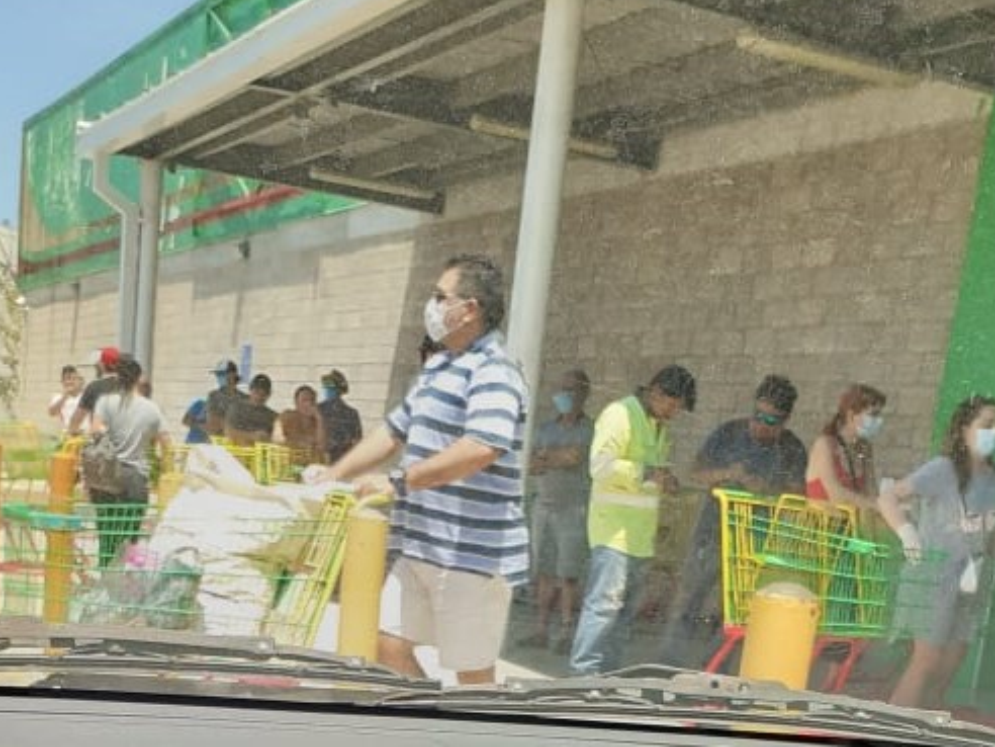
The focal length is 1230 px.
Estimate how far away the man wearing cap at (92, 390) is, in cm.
441.8
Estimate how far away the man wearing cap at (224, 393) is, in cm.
458.6
